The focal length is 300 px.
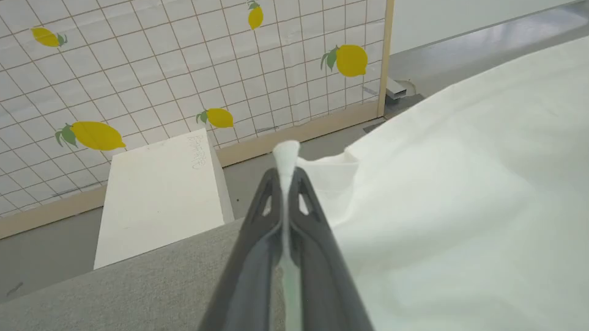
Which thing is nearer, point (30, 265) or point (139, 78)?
point (139, 78)

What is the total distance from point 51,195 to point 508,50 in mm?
1488

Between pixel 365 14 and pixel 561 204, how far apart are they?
1.845ft

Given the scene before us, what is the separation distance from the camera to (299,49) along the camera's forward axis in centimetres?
64.1

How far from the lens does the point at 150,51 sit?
53.6cm

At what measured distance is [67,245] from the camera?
2.224ft

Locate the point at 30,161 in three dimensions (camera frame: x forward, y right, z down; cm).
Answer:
(59.1, -56.6, -0.8)

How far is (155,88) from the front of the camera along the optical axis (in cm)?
58.7

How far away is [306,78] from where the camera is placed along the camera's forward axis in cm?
69.6

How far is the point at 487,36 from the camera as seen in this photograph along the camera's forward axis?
41.69 inches

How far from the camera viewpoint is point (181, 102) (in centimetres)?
62.7

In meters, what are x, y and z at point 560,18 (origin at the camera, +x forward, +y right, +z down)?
(1.163, 1.031, -0.573)

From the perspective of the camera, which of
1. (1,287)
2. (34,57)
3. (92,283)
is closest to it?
(92,283)

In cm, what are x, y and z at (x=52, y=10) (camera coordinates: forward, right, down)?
(43.8, -39.2, -25.3)

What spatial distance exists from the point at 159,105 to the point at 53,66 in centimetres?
19.6

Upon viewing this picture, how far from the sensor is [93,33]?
0.483 m

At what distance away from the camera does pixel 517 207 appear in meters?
0.201

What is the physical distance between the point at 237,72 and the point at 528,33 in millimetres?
1128

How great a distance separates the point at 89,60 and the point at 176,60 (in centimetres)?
15.3

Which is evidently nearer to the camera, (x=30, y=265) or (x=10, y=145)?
(x=10, y=145)

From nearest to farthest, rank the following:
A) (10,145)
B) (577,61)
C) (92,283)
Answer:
(577,61) → (92,283) → (10,145)

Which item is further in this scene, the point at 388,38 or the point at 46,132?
the point at 388,38

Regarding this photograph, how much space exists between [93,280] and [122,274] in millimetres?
26
